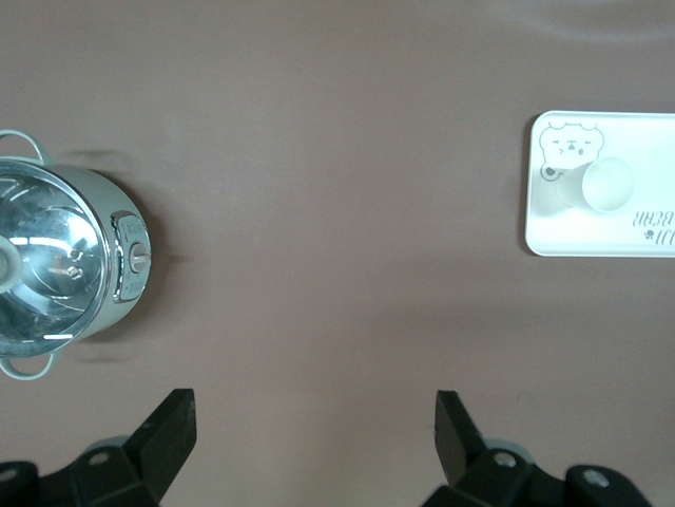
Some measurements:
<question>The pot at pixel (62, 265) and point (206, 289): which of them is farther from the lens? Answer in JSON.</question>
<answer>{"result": "point (206, 289)"}</answer>
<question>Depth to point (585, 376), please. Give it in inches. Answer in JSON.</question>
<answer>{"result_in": 26.5}</answer>
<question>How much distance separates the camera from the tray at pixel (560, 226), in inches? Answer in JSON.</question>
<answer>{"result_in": 25.3}</answer>
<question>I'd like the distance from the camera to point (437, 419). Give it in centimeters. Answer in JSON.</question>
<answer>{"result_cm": 15.3}</answer>
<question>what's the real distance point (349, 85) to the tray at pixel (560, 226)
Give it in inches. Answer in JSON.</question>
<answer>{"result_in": 15.6}</answer>
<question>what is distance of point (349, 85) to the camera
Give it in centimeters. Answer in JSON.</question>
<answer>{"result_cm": 61.1}</answer>
